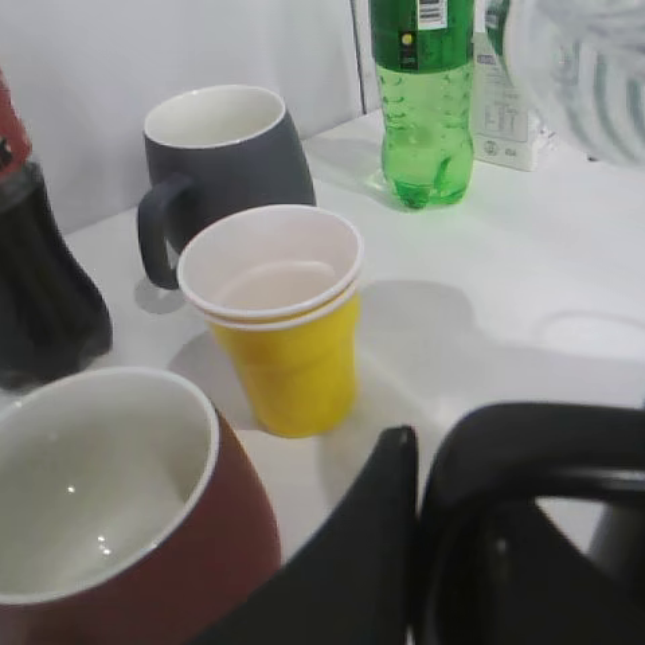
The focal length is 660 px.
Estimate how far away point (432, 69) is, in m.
0.389
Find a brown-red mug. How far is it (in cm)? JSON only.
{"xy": [98, 538], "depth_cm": 23.6}
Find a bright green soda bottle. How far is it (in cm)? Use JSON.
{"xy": [422, 96], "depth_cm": 39.9}
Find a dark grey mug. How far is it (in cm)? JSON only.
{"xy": [217, 155], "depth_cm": 34.8}
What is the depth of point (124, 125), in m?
0.435
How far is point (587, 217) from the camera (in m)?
0.421
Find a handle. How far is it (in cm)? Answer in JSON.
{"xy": [554, 452], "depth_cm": 8.0}
